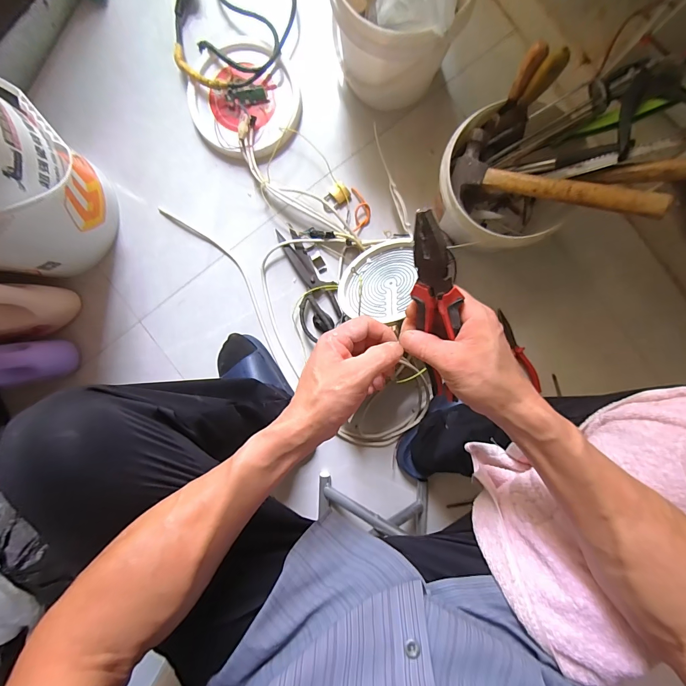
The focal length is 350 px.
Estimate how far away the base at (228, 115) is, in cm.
71.5
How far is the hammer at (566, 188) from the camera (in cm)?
54.5
